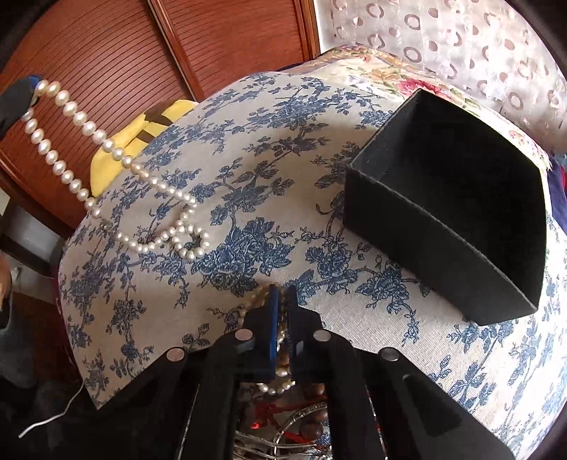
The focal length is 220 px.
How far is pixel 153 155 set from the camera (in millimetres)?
237

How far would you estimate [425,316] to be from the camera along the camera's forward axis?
0.353 feet

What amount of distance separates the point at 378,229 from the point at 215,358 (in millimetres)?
102

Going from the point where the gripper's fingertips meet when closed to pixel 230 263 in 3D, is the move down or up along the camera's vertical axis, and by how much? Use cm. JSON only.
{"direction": "up", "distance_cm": 1.9}

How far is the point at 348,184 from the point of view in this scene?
0.341ft

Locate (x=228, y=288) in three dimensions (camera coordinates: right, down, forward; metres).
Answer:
(-0.036, 0.033, 0.141)

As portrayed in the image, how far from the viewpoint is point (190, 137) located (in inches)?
9.20

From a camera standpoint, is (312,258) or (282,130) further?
(282,130)

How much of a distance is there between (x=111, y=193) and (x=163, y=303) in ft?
0.656

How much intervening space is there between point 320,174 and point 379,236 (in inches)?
2.92

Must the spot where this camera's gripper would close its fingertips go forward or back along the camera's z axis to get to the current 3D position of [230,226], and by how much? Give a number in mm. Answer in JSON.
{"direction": "forward", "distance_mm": 32}

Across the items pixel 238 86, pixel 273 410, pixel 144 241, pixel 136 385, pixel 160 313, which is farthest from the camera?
pixel 238 86

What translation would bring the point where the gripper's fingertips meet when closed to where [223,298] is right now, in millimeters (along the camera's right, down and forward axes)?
(-40, 3, 9)

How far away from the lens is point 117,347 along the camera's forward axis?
0.436 ft

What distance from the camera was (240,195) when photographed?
173 millimetres

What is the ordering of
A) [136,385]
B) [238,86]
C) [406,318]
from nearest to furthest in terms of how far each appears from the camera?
1. [136,385]
2. [406,318]
3. [238,86]

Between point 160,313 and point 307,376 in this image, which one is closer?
point 307,376

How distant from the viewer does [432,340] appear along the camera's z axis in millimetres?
100

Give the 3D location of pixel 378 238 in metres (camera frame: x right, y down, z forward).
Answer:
(0.057, 0.000, 0.121)

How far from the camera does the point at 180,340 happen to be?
0.129 meters

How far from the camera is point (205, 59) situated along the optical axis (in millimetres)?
574

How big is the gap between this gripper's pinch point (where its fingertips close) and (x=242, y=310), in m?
0.028

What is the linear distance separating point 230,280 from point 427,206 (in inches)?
6.01

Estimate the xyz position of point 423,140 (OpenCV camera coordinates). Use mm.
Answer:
(122, -85, 146)

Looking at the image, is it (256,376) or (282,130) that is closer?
(256,376)

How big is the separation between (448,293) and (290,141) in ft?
0.592

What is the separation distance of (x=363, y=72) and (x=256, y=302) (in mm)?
1100
